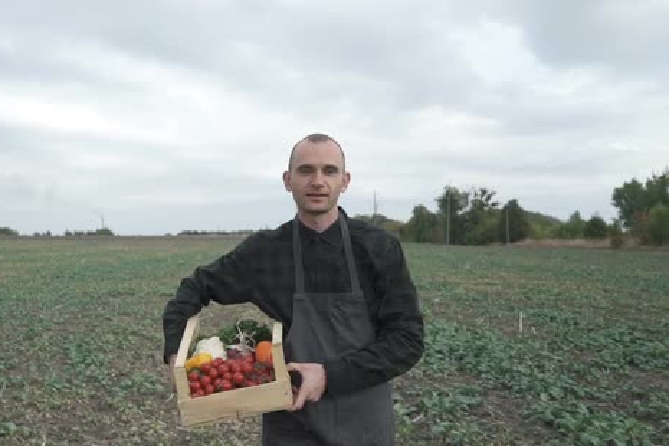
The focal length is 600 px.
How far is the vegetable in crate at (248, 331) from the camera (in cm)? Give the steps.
Edges: (218, 333), (271, 336)
Actual size ≈ 29.4 cm
Size in the image = √((271 − 218)² + (336 − 333)²) = 53 px
Depth = focal length × actual size / size in the image = 600 × 29.4 / 53 = 332.8 cm
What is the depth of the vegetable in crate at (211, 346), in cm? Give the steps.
Edges: (192, 355), (227, 353)
Actual size ≈ 17.9 cm
Size in the image = √((227 − 192)² + (355 − 353)²) = 35 px
Depth = focal length × actual size / size in the image = 600 × 17.9 / 35 = 306.9 cm
